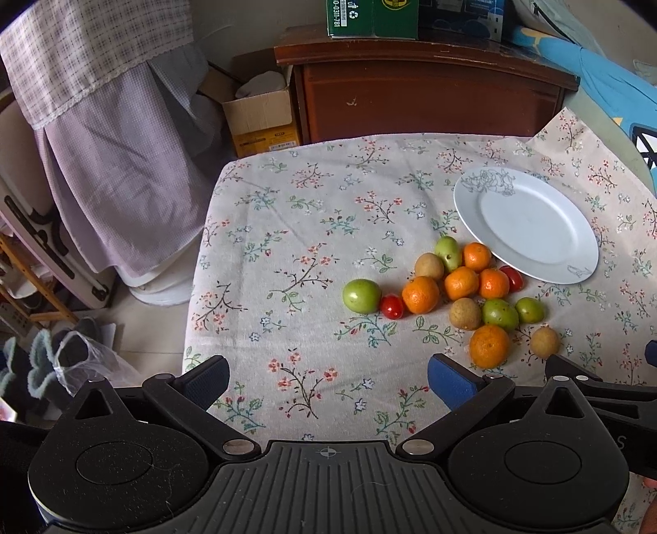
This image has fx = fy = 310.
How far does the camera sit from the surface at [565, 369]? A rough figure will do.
About 12 centimetres
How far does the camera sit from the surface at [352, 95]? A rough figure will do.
About 36 centimetres
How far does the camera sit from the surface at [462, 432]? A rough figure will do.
About 6 centimetres
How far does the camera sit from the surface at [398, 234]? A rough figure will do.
About 31 centimetres
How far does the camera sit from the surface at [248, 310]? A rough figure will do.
About 27 centimetres
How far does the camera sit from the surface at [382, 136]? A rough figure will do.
About 41 centimetres
